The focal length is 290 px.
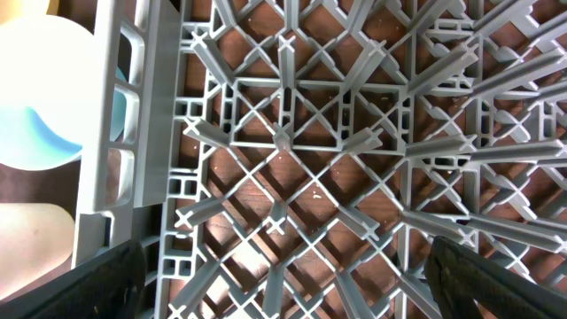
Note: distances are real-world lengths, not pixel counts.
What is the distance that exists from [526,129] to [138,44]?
1.042ft

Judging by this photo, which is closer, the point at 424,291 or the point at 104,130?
the point at 104,130

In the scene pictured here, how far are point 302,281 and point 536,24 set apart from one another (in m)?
0.298

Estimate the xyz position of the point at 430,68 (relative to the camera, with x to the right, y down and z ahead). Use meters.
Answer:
(0.108, -0.064, 0.206)

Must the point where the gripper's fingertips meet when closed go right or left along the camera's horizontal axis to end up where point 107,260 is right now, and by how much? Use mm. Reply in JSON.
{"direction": "left", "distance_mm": 46}

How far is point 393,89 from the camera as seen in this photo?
24.3 centimetres

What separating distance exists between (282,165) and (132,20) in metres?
0.159

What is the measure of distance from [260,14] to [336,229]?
0.682 feet

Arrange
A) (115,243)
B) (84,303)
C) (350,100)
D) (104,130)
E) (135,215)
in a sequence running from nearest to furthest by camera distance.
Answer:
(84,303) → (104,130) → (115,243) → (135,215) → (350,100)

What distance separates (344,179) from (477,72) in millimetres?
145

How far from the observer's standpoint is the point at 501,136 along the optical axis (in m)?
0.239

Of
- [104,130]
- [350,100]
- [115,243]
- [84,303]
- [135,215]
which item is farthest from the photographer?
[350,100]

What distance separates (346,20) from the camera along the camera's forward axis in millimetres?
248

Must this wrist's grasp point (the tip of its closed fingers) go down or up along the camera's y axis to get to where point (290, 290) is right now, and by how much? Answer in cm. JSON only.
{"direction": "down", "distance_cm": 7.6}

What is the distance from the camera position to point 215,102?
0.257 meters

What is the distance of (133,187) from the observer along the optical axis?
19.8 centimetres

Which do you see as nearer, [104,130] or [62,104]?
[104,130]

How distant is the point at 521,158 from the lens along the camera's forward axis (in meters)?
0.188

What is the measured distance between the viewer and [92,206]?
0.160 metres

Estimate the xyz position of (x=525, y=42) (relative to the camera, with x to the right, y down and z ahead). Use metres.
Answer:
(0.213, -0.101, 0.248)

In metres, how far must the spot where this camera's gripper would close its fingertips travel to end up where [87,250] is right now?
0.135

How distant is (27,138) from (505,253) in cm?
41.3

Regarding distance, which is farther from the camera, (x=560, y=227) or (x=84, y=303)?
(x=560, y=227)

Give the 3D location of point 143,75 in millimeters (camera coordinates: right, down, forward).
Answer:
(-98, -59, 205)

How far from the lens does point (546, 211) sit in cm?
24.2

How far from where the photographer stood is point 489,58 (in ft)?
0.813

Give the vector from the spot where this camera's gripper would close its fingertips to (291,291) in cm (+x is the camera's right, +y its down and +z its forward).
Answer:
(1.0, 7.7, 14.6)
